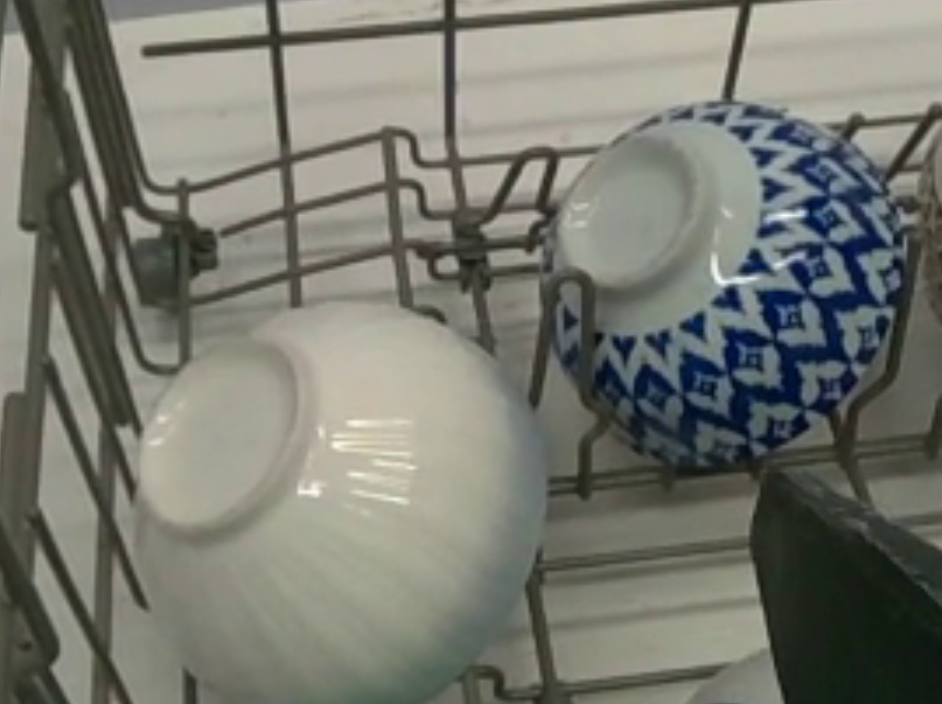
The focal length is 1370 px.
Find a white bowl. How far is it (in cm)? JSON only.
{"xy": [344, 513], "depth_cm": 27.7}
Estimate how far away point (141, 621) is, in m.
0.370
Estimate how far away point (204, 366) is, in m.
0.305
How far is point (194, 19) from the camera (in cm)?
54.1
